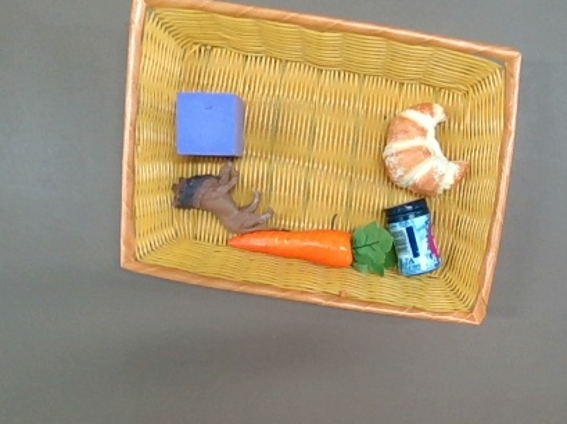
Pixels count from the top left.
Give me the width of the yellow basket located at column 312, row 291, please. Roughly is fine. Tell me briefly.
roughly 394 millimetres

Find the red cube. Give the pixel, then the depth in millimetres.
No red cube in view, so I can't say.

